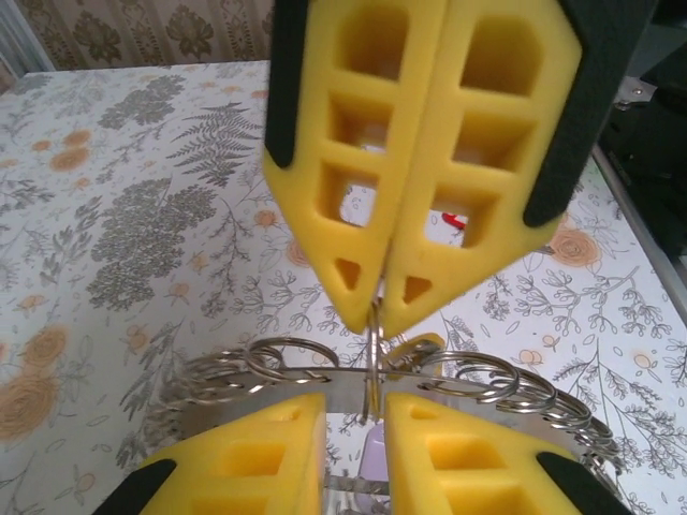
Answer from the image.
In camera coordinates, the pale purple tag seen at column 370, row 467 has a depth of 9.0 in.
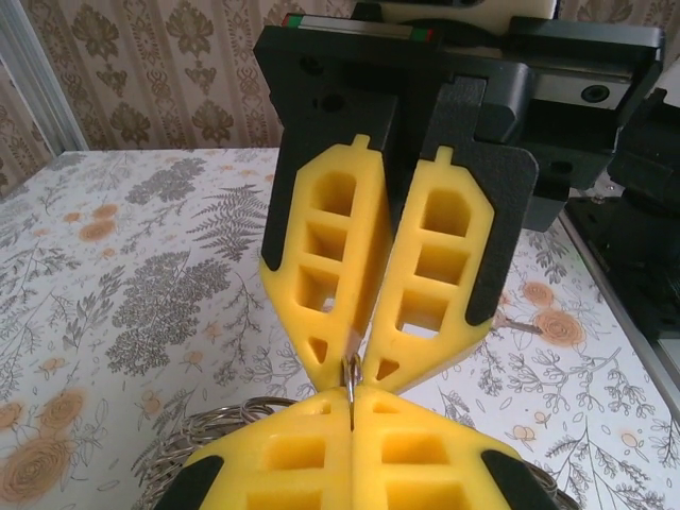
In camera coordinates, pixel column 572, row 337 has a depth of 13.2 in.
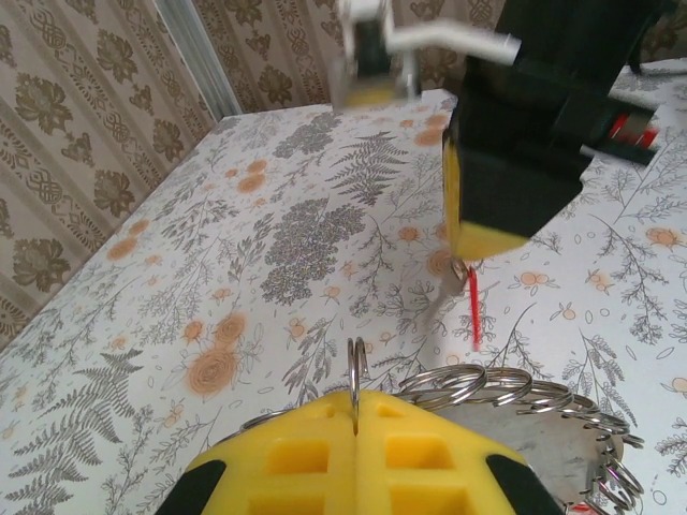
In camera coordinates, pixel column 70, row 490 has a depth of 11.9 in.
